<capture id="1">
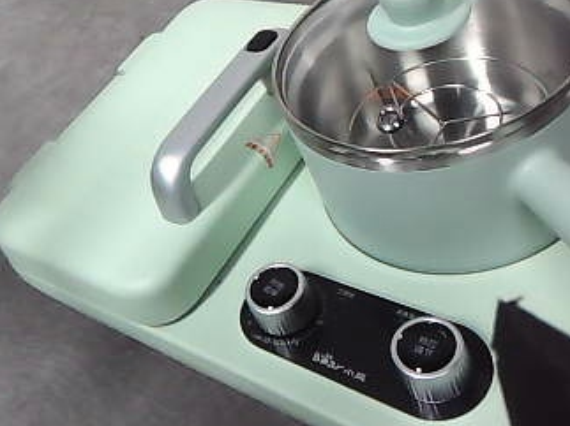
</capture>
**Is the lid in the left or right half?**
Right

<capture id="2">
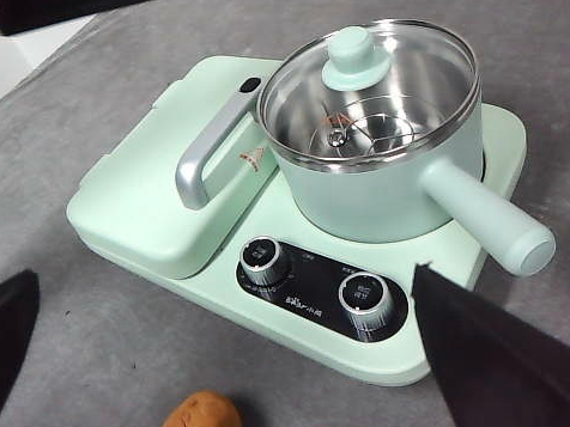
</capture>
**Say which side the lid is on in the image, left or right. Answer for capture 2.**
Right

